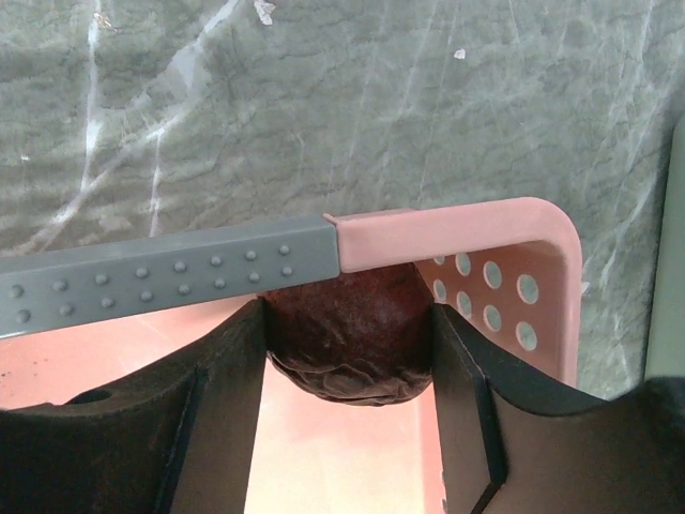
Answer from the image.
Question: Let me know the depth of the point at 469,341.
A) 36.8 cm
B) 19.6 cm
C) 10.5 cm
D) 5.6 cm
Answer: C) 10.5 cm

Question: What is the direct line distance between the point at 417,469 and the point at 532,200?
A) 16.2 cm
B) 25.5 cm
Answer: A) 16.2 cm

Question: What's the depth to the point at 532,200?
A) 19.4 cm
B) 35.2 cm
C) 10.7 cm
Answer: C) 10.7 cm

